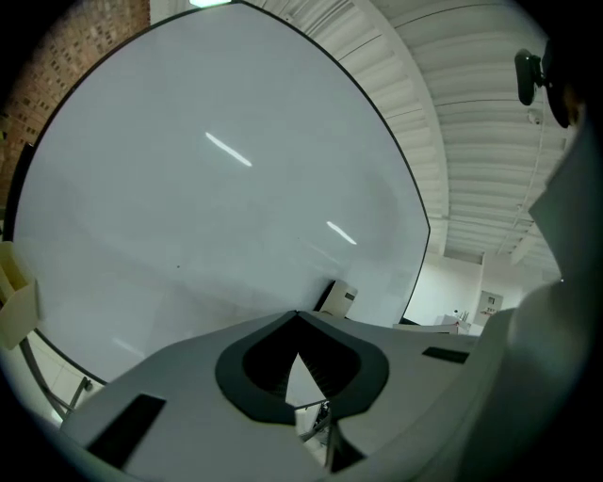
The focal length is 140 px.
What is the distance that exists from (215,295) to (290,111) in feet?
1.02

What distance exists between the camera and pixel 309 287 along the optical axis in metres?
0.25

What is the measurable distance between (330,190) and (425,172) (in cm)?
209.4

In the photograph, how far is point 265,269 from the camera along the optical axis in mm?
205

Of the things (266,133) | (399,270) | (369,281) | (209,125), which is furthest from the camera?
(399,270)

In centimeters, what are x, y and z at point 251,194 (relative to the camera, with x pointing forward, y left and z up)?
(18.5, 6.3, 5.5)

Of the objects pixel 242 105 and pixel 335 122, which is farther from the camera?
pixel 335 122

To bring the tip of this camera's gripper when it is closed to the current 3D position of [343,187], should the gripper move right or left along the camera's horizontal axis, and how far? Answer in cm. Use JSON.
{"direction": "right", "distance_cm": 8.2}

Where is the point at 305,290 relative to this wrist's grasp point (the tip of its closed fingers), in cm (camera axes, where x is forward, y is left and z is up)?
(13.5, -0.7, -4.7)

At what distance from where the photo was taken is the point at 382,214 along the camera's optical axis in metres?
0.34

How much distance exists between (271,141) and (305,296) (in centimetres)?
26.2

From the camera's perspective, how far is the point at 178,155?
0.437ft

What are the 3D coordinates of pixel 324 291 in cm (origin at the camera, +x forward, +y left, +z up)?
(26.6, -5.3, -11.1)

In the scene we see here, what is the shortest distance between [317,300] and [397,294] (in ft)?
1.33

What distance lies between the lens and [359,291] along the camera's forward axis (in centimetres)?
32.5

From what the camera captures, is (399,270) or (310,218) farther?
(399,270)

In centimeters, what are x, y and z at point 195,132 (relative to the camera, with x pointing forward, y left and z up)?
(13.8, 13.2, 13.3)

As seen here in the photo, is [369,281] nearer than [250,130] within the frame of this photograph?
No

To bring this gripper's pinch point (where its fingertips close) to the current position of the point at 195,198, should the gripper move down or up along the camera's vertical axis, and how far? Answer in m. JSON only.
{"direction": "up", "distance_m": 0.098}

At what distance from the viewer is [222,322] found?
0.18m

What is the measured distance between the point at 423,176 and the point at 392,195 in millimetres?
1894

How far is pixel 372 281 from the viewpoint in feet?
1.15

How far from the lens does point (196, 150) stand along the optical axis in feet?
0.47

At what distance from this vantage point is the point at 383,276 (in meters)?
0.38

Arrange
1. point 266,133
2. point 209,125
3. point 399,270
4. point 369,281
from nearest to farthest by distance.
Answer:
point 209,125, point 266,133, point 369,281, point 399,270

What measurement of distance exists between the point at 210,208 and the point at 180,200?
3.9cm

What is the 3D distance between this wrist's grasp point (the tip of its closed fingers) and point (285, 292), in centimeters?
12.6
